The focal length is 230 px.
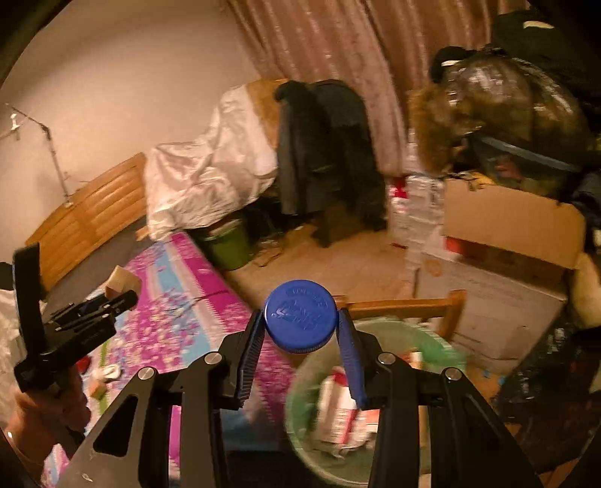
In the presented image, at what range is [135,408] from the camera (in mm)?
53

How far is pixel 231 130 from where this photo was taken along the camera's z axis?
1487 millimetres

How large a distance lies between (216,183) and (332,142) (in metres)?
0.732

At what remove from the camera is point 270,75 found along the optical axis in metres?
1.540

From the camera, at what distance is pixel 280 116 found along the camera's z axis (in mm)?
1022

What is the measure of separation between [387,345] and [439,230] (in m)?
0.493

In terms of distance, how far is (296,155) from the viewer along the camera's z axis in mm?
1096

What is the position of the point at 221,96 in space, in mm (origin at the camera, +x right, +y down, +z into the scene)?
(-722, -1474, 1674)

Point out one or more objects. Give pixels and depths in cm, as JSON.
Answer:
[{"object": "foam block", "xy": [122, 280], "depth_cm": 21.0}, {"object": "blue bottle cap", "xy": [299, 316], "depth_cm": 11.9}, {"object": "green-lined trash bin", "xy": [304, 413], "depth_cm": 26.8}, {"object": "green bucket", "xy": [229, 244], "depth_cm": 145.7}]

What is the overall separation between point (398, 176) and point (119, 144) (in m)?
2.168

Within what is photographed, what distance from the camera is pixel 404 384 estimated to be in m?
0.065

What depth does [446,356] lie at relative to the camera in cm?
26.0

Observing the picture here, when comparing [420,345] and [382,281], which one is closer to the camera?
[420,345]

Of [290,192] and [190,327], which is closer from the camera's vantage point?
[190,327]

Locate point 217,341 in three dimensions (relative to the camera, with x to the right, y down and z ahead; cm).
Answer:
(-16.1, 16.8, 41.0)

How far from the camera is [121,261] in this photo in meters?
1.027

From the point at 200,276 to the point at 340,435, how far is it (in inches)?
21.91

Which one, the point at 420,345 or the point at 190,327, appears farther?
the point at 190,327
